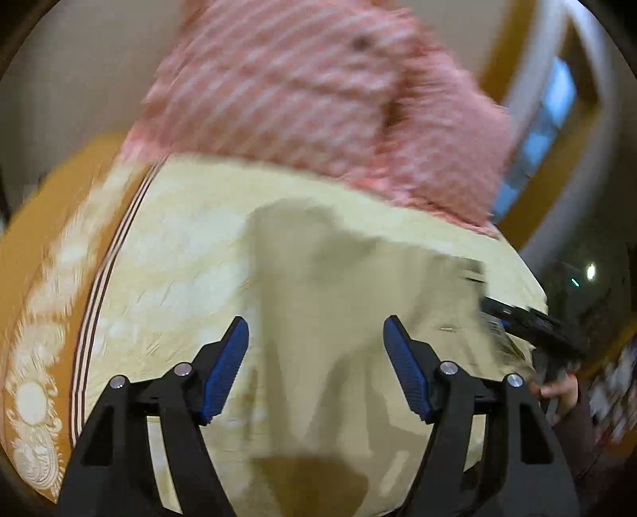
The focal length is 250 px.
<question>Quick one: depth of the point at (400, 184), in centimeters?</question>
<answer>Around 51 cm.</answer>
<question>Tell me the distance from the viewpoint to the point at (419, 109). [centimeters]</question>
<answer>Looks like 46 cm.</answer>
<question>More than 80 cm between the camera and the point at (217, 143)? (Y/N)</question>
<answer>N</answer>
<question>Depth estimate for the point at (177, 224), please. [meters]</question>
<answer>0.23 m or so.</answer>
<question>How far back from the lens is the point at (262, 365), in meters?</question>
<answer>Roughly 0.16 m from the viewpoint.</answer>
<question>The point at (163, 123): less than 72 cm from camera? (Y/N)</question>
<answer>Y</answer>
